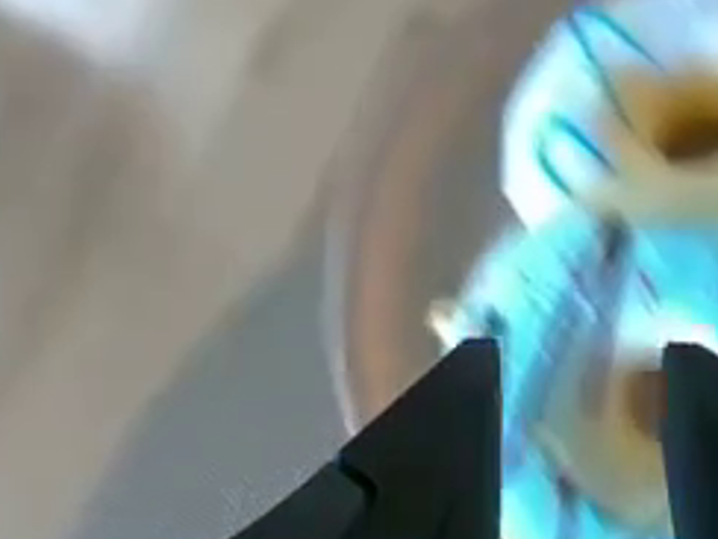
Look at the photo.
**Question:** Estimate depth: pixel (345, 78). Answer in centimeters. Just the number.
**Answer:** 27.6

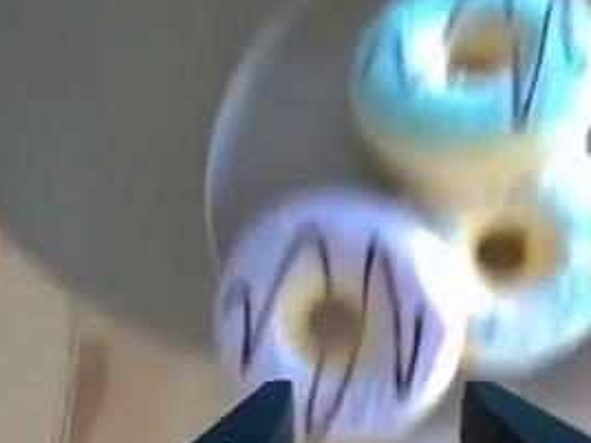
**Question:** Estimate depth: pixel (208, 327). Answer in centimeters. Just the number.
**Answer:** 29.2

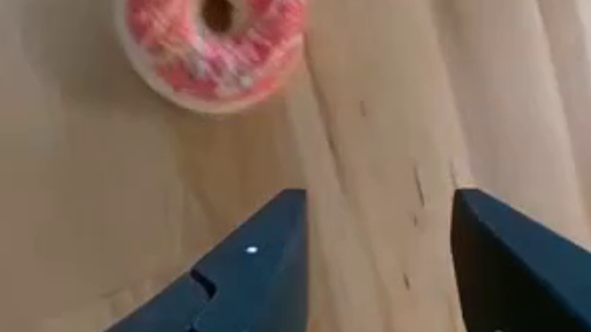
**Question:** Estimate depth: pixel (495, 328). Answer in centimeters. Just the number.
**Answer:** 8.7

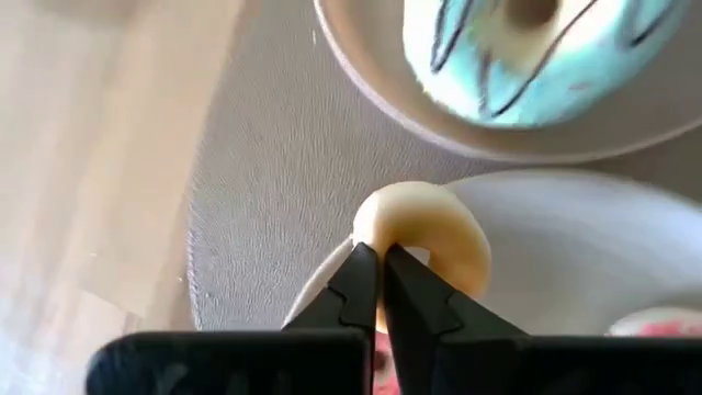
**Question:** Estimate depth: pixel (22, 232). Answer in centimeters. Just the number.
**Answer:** 20.9

